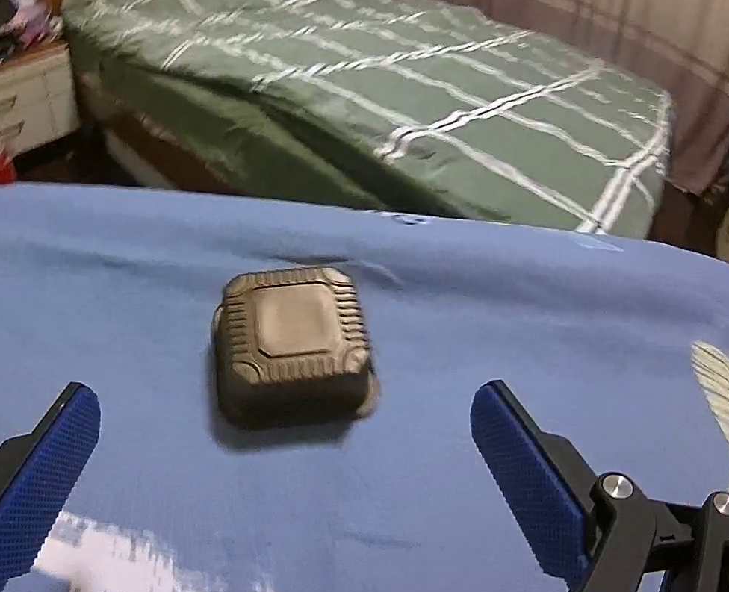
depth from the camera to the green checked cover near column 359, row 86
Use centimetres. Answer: I'd say 92.1 centimetres.
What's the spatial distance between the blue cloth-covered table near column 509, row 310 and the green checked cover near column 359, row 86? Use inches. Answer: I get 32.0 inches.
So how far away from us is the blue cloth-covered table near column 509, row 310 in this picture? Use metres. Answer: Roughly 0.253 metres from the viewpoint.
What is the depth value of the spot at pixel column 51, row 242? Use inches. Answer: 8.8 inches or so.
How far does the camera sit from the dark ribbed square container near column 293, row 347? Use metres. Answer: Somewhere near 0.189 metres.
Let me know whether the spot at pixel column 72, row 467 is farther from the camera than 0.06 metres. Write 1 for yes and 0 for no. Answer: 1
